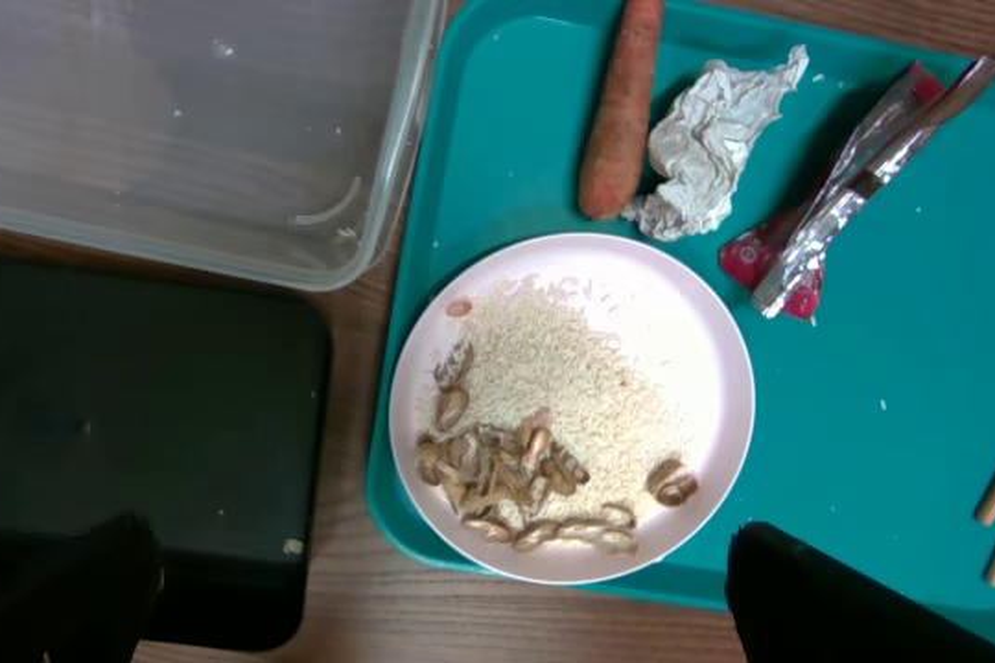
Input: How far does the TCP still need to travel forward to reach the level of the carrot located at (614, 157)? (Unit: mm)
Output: About 211 mm
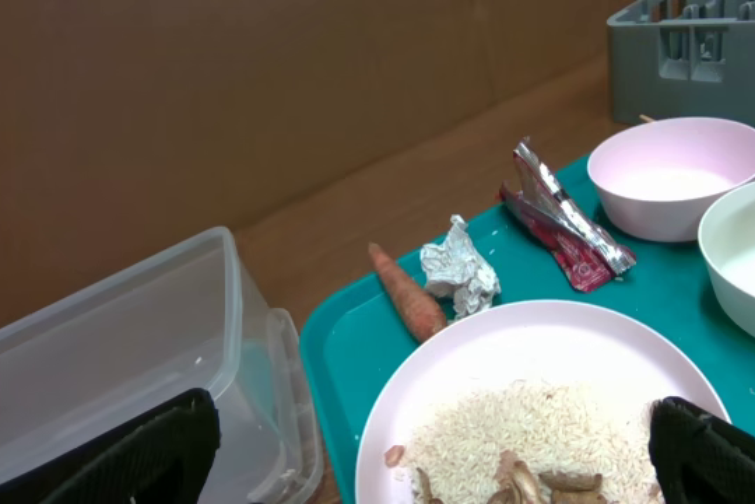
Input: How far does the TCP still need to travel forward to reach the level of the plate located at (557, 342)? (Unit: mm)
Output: About 160 mm
